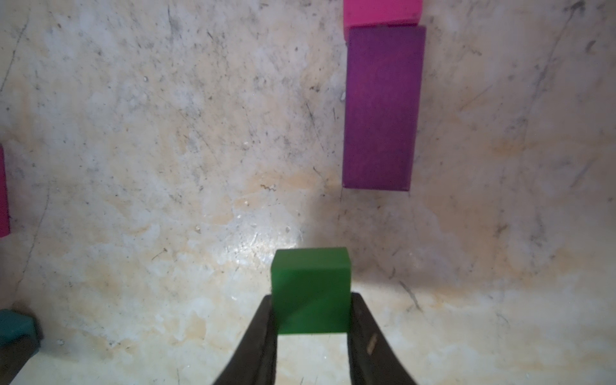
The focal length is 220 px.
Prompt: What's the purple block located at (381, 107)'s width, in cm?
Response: Probably around 2.9 centimetres.

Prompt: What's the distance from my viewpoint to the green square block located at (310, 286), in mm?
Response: Approximately 84 millimetres.

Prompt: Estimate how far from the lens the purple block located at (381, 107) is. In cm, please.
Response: About 8.9 centimetres.

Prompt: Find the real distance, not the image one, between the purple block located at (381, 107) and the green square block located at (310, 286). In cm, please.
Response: The distance is about 7.3 centimetres.

